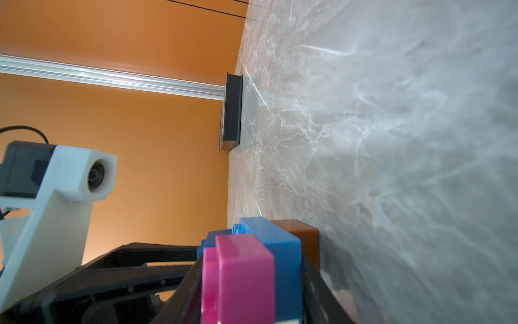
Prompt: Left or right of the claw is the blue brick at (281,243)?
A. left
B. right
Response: B

